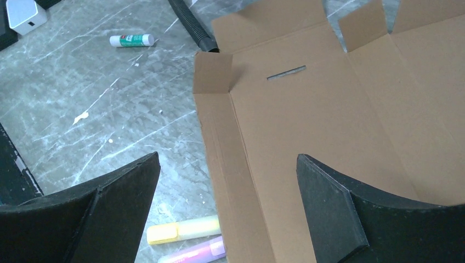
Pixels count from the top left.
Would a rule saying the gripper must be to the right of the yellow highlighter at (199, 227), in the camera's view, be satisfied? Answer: yes
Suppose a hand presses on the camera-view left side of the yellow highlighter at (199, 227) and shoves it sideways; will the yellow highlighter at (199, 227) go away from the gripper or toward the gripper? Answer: toward the gripper
